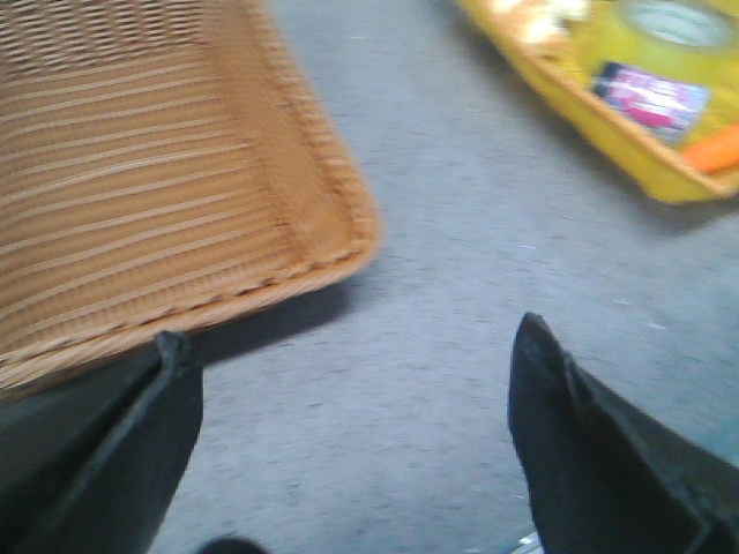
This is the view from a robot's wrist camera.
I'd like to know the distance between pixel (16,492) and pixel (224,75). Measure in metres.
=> 0.429 m.
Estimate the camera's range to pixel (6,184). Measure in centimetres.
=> 37.4 cm.
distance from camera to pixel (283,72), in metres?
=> 0.379 m.
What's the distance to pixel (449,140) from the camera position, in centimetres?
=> 45.1 cm.
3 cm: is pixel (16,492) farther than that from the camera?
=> Yes.
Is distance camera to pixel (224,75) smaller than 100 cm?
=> Yes.
